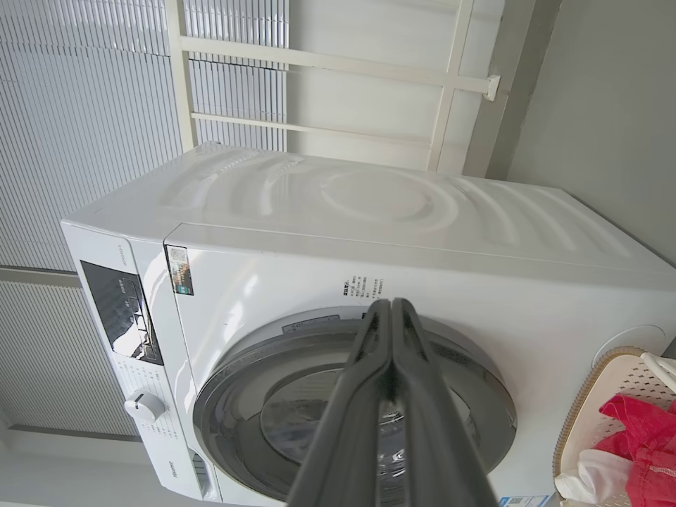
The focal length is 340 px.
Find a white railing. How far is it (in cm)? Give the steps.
Position in the image: (448, 79)
Edge pixels: (174, 85), (497, 85)
Apparent size = 497 − 174 = 323 px
Real size ≈ 95.7 cm
Depth = focal length × real size / apparent size = 340 × 95.7 / 323 = 100.7 cm
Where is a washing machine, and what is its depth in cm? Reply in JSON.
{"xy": [241, 251], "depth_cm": 37.9}
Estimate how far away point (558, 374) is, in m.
0.48
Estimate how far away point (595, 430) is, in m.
0.48
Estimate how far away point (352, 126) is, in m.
1.12
